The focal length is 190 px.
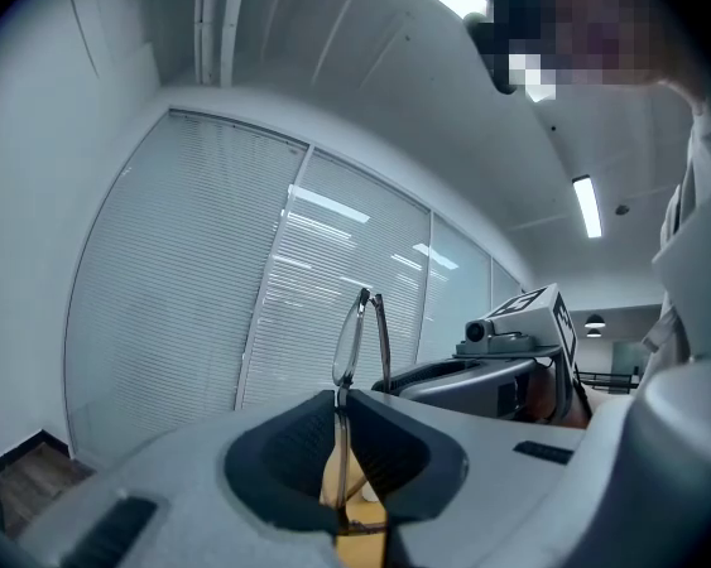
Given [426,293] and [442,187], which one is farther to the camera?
[442,187]

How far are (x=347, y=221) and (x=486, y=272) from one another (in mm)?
1677

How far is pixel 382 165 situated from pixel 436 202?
595 mm

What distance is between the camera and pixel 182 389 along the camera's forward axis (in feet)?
2.011

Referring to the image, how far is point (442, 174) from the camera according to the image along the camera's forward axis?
1.729 m

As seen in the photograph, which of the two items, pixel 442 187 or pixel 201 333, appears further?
pixel 442 187

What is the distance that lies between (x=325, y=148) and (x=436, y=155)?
1253mm

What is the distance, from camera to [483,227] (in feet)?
6.445

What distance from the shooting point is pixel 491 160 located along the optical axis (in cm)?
187.7

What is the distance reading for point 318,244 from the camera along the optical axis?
3.456 ft

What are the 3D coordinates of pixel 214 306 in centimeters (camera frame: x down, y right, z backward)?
(9.6, -66.5, -75.7)

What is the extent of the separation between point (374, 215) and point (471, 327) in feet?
3.991

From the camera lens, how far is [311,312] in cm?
97.4

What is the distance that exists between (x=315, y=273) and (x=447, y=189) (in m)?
1.601

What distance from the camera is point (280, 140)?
1.041m

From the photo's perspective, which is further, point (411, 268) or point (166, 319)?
point (411, 268)

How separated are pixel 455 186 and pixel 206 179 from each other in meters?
2.149

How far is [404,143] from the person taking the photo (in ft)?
5.082

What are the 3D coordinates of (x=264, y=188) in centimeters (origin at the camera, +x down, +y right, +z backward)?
(-54.8, -50.2, -95.3)

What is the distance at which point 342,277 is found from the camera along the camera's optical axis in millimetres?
1090

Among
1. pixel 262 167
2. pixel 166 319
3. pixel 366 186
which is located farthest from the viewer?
pixel 366 186

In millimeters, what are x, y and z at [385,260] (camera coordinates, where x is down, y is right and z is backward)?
(-155, 200, -1253)

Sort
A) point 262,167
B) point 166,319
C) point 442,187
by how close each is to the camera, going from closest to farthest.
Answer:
point 166,319 < point 262,167 < point 442,187
